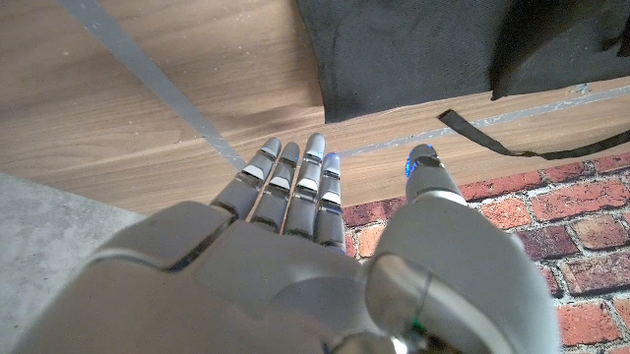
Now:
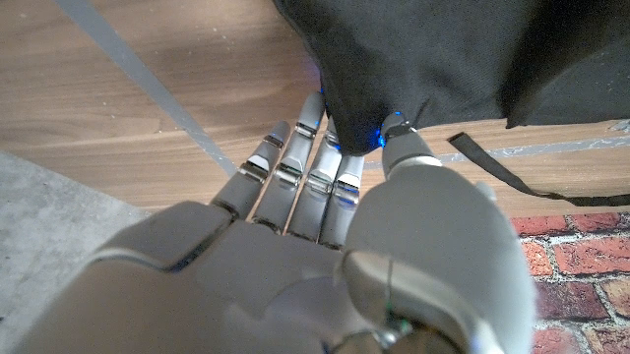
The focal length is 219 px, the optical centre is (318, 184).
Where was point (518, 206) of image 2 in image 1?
[499, 167]
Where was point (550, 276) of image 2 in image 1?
[529, 225]
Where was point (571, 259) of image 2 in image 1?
[545, 207]
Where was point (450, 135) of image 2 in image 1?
[439, 112]
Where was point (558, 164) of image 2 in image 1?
[530, 126]
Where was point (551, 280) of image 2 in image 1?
[530, 228]
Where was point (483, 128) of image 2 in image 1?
[467, 103]
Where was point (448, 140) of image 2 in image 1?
[438, 117]
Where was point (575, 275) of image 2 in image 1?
[549, 221]
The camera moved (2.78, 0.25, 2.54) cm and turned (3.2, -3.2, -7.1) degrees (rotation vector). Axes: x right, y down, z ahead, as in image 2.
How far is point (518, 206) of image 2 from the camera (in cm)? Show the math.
In image 1: (499, 167)
Lens distortion: small
Corrected for the turn = (499, 167) rotated by (-3.2, 3.2, 7.1) degrees = (521, 203)
Parallax in x = 521 - 518 = 3 px, too small to triangulate
Depth by eye ≈ 40.1 cm
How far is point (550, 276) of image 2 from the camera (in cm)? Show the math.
In image 1: (529, 225)
Lens distortion: small, but non-square pixels can throw off triangulation
Depth by eye ≈ 41.9 cm
